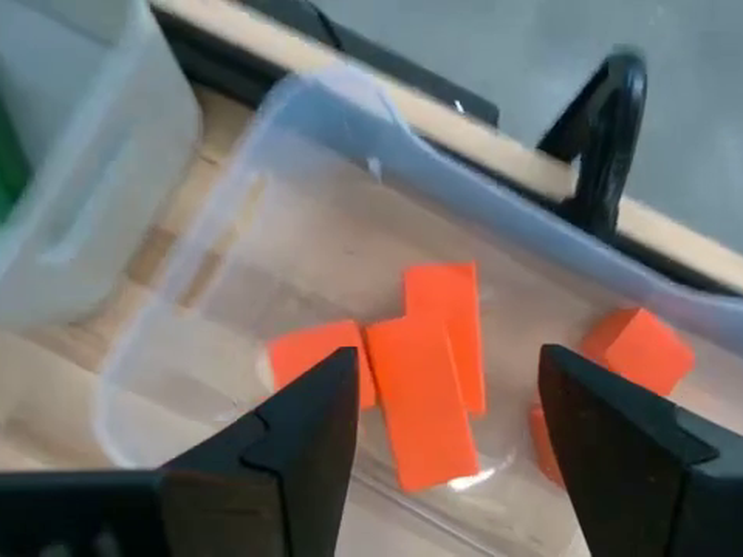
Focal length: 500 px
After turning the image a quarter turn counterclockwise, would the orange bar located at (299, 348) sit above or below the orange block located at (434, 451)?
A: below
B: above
A
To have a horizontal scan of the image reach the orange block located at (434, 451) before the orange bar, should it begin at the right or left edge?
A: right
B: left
A
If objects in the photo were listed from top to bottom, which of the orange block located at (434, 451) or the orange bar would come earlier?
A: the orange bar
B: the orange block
A
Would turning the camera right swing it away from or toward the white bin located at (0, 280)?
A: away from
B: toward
A
